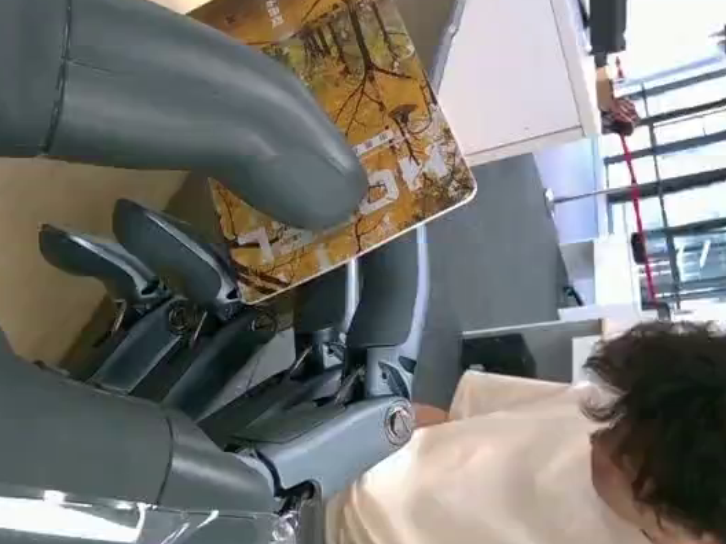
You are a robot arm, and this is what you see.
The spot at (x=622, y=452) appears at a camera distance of 1.7 feet.
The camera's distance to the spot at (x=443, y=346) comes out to 9.4 feet.
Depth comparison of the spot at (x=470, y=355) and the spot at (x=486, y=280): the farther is the spot at (x=486, y=280).
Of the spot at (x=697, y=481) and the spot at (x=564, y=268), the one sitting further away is the spot at (x=564, y=268).
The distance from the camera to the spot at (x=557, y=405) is 2.8 feet.
